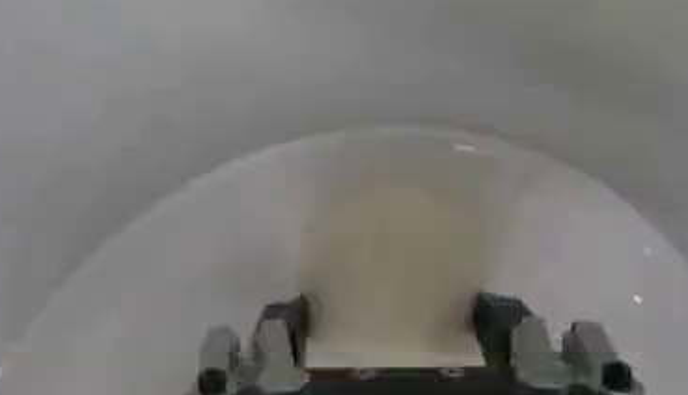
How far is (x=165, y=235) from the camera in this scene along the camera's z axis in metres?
0.219

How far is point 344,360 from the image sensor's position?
0.771ft

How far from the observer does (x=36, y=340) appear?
21.3 centimetres

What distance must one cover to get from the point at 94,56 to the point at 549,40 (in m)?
0.183

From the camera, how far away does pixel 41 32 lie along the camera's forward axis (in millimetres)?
230

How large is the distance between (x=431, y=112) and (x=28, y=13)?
0.518 feet

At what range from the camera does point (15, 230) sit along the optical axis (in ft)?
0.757

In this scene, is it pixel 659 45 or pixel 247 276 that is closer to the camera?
pixel 247 276

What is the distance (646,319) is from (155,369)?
0.629 feet

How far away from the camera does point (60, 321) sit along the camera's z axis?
0.215 metres

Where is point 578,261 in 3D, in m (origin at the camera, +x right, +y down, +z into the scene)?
(0.094, 0.025, 0.244)

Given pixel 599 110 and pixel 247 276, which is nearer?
pixel 247 276

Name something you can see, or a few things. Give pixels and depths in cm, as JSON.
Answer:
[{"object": "bun", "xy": [396, 250], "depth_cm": 23.4}]

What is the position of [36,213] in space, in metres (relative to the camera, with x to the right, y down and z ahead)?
(-0.113, 0.006, 0.232)

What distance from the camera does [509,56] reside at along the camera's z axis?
0.835ft

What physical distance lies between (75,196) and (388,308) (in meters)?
0.124

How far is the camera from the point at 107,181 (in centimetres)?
23.5
